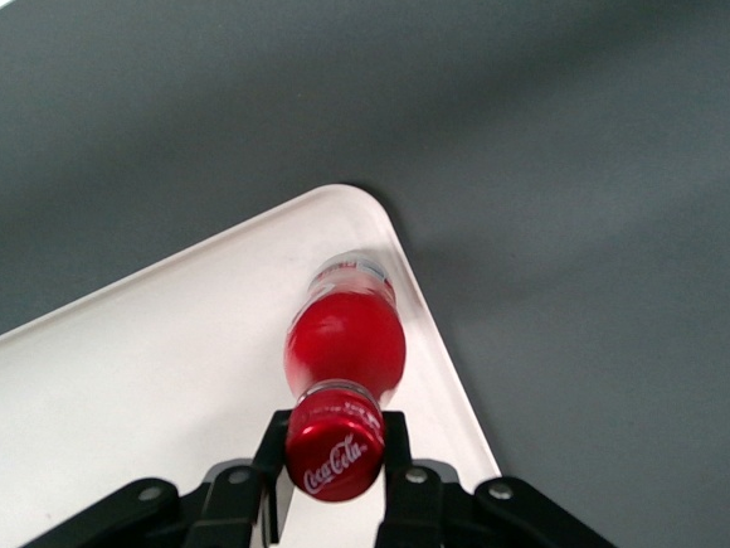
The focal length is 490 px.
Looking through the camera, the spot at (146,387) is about 0.322m away.
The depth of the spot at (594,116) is 0.295m.
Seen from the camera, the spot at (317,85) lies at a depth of 0.296m.
